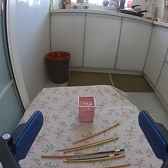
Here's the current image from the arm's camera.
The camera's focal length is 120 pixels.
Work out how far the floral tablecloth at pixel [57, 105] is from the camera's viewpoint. I'd say 0.625 m.
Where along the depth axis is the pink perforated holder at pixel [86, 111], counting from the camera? Depth: 0.503 m.
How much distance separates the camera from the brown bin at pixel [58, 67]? 1.154 m.
